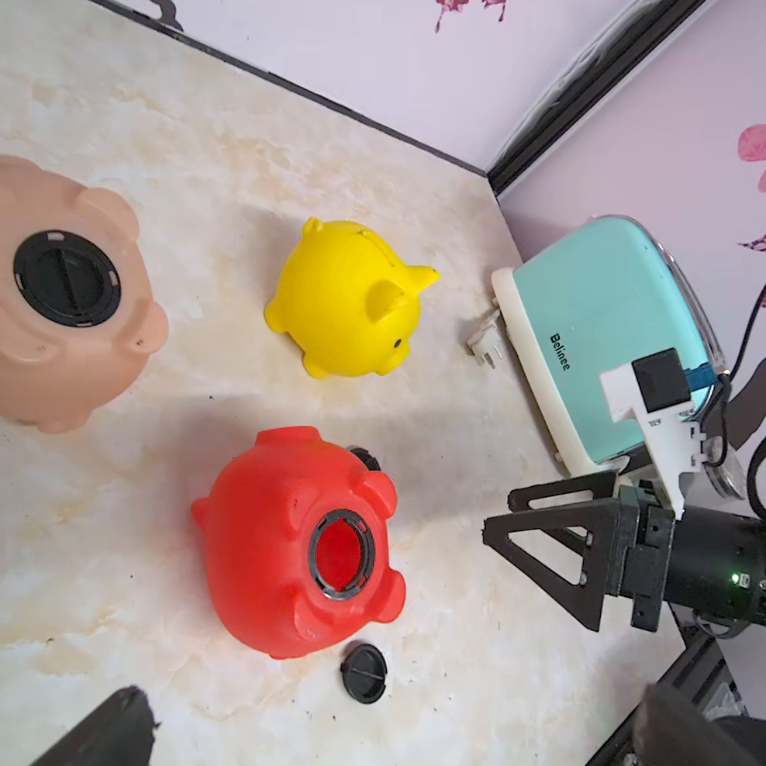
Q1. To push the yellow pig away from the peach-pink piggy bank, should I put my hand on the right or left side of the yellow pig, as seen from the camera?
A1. left

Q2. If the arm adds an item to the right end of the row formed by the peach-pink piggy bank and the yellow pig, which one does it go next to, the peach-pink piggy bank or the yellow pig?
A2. the yellow pig

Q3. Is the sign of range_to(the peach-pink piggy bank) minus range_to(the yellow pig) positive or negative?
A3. negative

